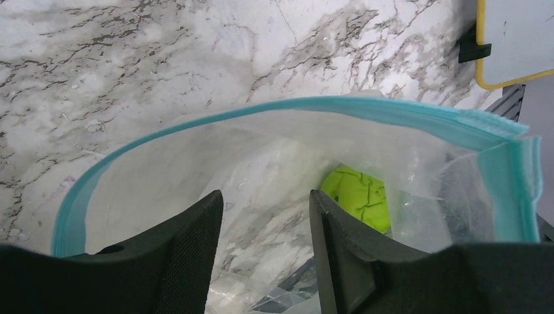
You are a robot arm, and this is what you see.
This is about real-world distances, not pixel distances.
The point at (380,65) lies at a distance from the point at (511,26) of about 15.9 cm.
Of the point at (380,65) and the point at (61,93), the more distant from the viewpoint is the point at (380,65).
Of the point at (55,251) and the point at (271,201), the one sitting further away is the point at (271,201).
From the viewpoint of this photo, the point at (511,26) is 29.3 cm away.
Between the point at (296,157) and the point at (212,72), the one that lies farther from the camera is the point at (296,157).
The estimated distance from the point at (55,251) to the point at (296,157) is 17.3 cm.
